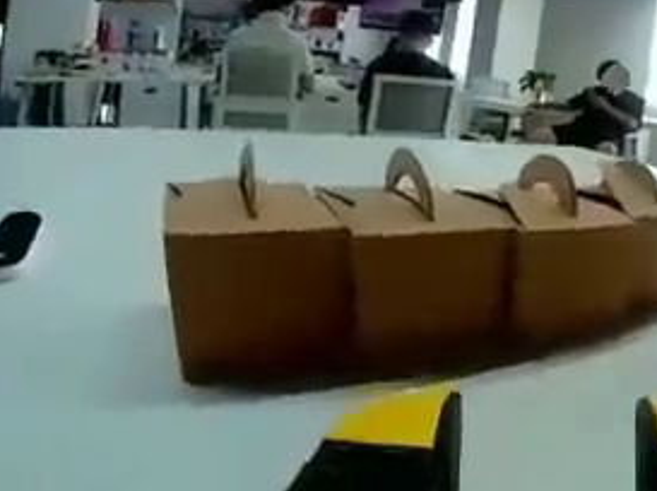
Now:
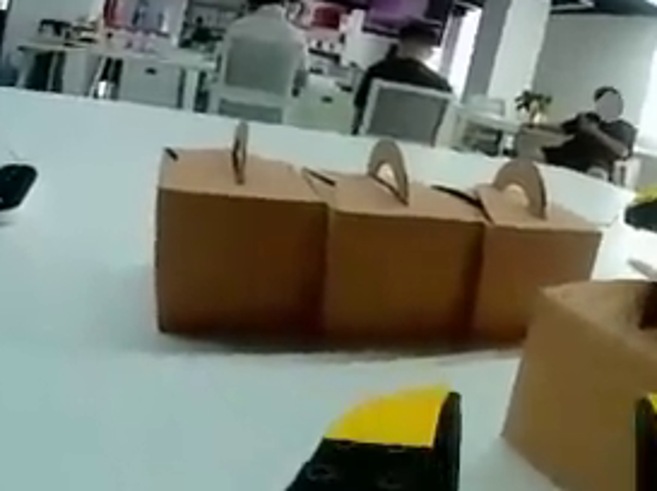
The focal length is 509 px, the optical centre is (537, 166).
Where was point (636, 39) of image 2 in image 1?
[635, 9]
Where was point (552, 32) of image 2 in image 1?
[550, 9]
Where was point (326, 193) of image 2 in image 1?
[345, 215]
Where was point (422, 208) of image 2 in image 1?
[449, 221]
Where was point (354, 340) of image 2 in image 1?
[390, 365]
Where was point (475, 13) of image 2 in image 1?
out of view
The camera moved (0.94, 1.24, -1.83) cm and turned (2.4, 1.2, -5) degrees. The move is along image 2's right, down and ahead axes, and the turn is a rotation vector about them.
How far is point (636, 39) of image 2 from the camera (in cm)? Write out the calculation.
In image 1: (635, 9)
Lens distortion: too large to triangulate
Depth by eye ≈ 520.3 cm
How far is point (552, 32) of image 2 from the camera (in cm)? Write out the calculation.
In image 1: (550, 9)
Lens distortion: small
Corrected for the turn = (550, 9) rotated by (-2.4, -1.2, 5) degrees = (552, 33)
Disparity in y = 33 − 32 = 1 px, too small to triangulate
Depth by eye ≈ 604.8 cm
